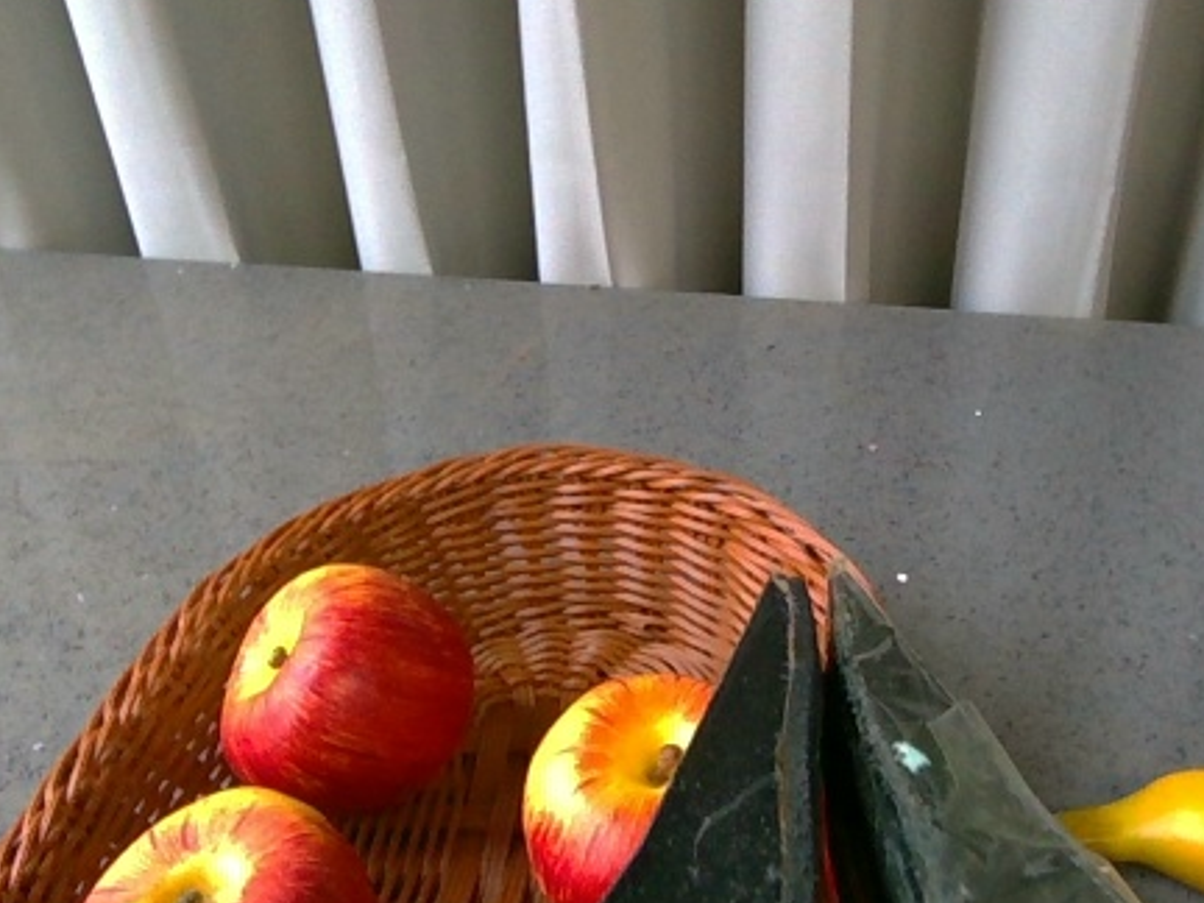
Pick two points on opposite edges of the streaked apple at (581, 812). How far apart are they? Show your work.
Real size ~ 6.0 cm
Endpoints: (544, 892), (646, 675)
Apparent size = sqrt((646 - 544)**2 + (892 - 675)**2) = 240 px
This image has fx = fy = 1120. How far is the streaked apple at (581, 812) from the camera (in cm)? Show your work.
Depth = focal length * real size / apparent size = 1120 * 6.0 / 240 = 28.0 cm
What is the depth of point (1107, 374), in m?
0.612
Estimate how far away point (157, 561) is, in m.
0.487
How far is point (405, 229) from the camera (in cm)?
70.3
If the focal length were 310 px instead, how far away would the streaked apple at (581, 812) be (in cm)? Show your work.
Depth = focal length * real size / apparent size = 310 * 6.0 / 240 = 7.8 cm
